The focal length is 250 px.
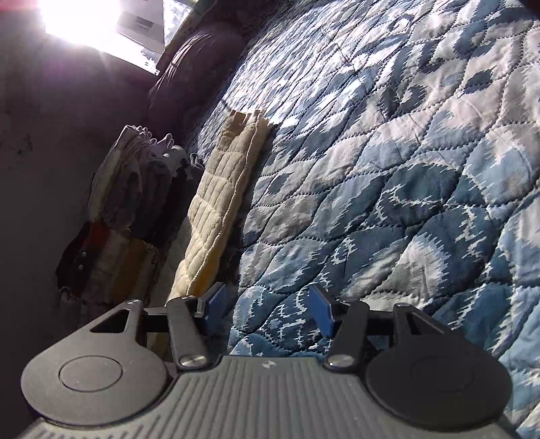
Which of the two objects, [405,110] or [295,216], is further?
[295,216]

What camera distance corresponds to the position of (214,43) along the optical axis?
3.158 ft

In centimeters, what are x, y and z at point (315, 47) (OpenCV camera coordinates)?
(7.8, -29.2, 32.5)

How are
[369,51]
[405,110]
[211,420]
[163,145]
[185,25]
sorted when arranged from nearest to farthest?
[211,420], [405,110], [369,51], [163,145], [185,25]

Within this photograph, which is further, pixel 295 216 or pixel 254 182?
pixel 254 182

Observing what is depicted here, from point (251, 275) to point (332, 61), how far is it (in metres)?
0.28

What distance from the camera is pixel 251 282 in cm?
23.7

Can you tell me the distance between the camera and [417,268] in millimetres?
117

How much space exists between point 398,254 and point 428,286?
2.7 cm

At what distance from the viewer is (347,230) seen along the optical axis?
0.17m

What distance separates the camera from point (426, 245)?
0.382 feet

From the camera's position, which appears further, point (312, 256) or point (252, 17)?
point (252, 17)

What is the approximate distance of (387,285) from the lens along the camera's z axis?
5.09 inches

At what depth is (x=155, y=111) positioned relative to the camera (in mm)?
1163

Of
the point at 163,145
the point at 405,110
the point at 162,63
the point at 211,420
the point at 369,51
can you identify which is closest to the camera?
the point at 211,420

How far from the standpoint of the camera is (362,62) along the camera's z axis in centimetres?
21.7

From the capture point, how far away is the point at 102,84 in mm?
1462

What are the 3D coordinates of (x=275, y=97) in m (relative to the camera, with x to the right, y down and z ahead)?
(0.015, -0.212, 0.369)

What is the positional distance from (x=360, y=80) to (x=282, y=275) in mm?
202

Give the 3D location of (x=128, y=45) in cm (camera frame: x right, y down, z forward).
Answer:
(-98.6, -130.4, 122.4)

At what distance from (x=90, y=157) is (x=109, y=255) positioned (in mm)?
1874

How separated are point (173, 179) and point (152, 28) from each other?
1505 mm

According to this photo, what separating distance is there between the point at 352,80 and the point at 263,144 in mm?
149
